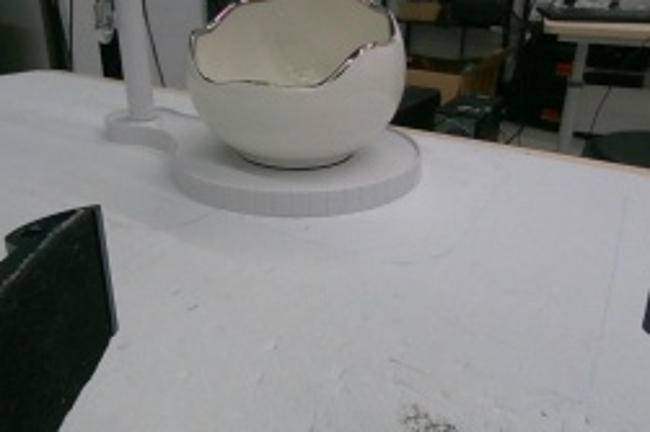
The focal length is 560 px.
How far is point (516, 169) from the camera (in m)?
0.39
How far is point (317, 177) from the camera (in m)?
0.33
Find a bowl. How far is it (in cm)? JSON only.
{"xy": [296, 55], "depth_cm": 38.7}
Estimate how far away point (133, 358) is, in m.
0.20
